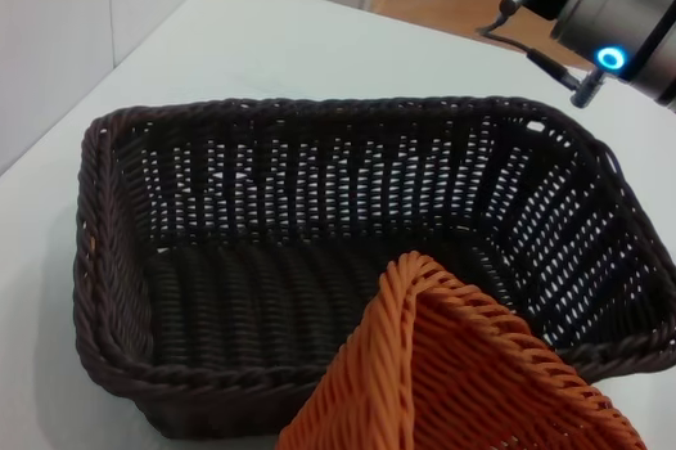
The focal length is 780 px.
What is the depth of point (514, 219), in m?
0.644
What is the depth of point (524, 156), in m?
0.627
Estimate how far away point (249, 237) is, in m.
0.639
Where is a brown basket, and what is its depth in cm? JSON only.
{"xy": [240, 224], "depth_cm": 63.5}
